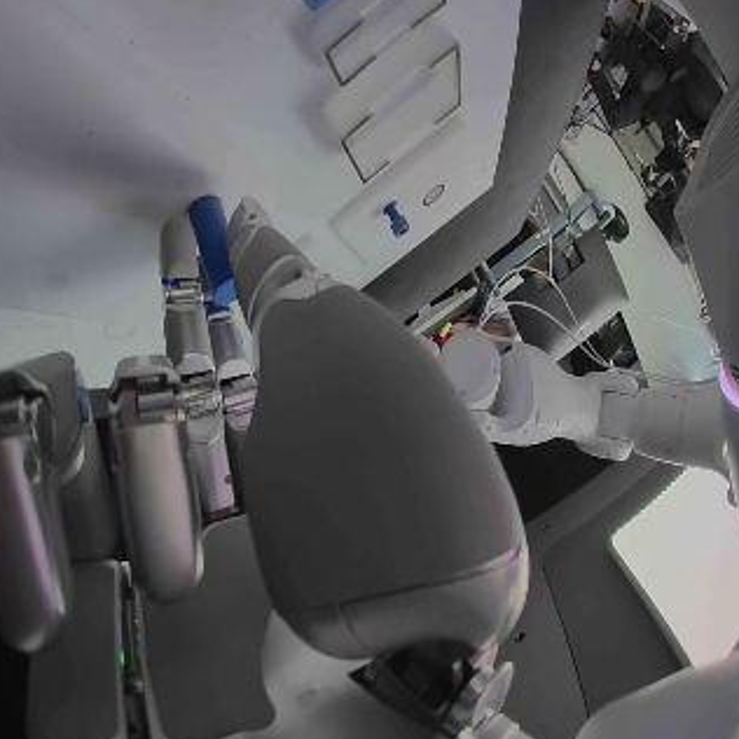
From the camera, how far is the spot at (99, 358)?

16.6 centimeters

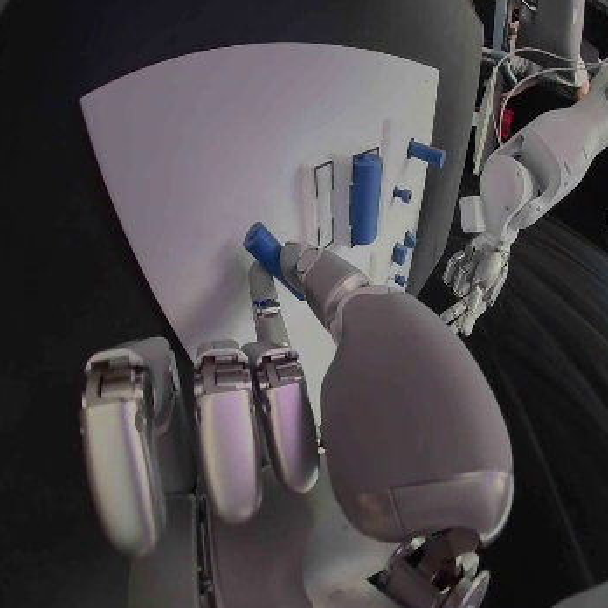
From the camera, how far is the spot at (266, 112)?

12.0 centimeters

